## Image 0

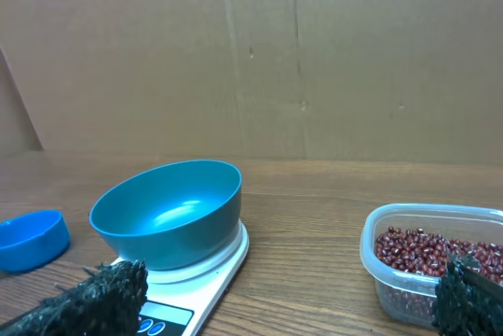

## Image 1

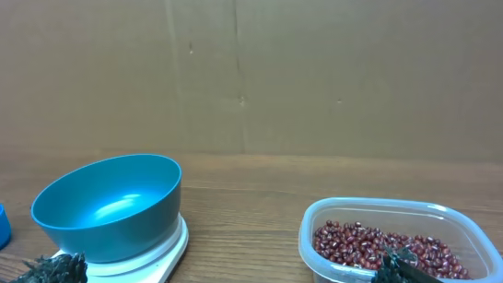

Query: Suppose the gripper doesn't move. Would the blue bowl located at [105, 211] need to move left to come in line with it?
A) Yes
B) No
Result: B)
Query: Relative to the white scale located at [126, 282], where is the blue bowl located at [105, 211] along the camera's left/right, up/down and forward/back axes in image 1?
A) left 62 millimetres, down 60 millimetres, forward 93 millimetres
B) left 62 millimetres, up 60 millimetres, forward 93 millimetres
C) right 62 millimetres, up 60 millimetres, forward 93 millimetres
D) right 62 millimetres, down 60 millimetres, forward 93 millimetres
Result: B)
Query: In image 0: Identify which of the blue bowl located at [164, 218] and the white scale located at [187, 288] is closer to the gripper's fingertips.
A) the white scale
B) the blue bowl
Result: A)
